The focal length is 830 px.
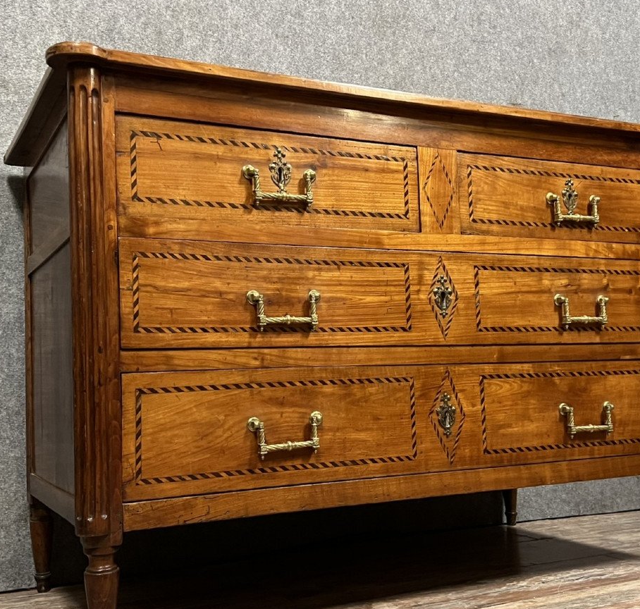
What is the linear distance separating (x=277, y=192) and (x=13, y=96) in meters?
0.72

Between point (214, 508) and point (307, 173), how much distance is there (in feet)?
1.73

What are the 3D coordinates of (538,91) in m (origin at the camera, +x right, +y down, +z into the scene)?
(0.59, -0.57, 2.21)

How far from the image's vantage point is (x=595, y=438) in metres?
1.50

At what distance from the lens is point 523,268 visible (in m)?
1.46

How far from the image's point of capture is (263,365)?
1258mm

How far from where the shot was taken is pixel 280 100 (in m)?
1.31

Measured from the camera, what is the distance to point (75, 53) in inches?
45.3

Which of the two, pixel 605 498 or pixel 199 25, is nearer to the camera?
pixel 199 25

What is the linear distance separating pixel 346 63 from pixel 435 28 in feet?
0.94

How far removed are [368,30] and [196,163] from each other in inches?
37.9

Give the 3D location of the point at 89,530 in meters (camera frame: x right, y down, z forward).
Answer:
(-0.31, 0.31, 1.13)

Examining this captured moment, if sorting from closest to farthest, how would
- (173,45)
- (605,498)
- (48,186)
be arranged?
1. (48,186)
2. (173,45)
3. (605,498)

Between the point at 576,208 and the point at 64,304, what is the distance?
923 millimetres

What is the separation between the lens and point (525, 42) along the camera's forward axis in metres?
2.21

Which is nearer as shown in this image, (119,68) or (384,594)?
(119,68)

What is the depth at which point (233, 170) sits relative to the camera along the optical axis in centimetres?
127

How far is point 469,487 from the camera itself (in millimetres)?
1382

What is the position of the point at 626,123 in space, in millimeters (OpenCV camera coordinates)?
(586, -346, 1559)

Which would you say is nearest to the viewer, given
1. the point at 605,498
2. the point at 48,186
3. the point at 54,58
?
the point at 54,58

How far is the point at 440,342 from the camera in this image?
1.38 metres

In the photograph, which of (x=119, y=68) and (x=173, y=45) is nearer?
(x=119, y=68)

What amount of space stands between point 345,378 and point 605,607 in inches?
22.1
